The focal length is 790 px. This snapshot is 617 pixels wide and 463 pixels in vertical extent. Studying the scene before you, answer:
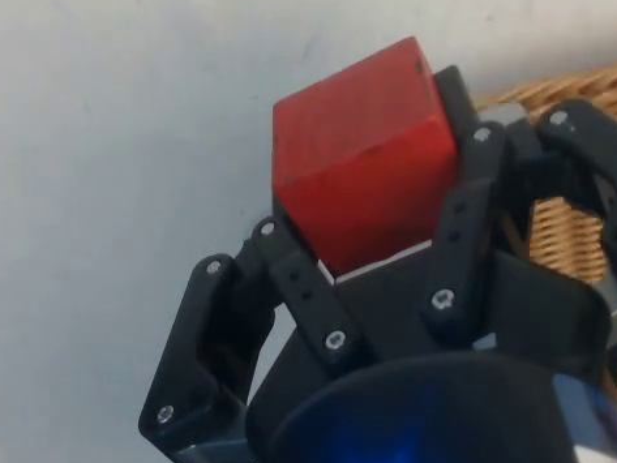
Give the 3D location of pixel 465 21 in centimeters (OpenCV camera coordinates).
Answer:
(7.1, -9.6, 36.9)

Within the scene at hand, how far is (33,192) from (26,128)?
3.9cm

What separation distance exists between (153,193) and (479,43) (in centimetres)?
18.4

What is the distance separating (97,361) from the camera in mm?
501

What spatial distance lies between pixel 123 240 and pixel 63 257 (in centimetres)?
3.9

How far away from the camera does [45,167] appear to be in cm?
42.1

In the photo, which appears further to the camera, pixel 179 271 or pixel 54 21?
pixel 179 271

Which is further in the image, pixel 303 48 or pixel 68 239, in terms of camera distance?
pixel 68 239

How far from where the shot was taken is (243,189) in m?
0.424

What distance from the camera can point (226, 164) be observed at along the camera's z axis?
0.416m

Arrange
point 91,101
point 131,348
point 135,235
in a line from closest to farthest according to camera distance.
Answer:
point 91,101 → point 135,235 → point 131,348

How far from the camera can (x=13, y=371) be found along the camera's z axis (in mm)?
509

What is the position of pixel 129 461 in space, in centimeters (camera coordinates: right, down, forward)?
(-12.6, 16.2, 55.4)

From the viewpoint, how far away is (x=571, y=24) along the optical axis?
36.9 centimetres

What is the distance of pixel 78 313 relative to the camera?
479 mm

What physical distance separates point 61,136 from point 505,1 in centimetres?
22.7

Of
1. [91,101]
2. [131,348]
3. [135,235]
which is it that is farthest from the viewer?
[131,348]

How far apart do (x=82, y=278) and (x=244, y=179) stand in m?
0.121

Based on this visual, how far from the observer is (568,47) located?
14.76 inches

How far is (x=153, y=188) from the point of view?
426 mm

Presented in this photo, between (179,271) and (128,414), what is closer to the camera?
(179,271)

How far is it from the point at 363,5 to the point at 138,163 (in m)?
0.142

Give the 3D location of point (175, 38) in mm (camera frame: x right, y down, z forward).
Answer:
(-63, -92, 378)
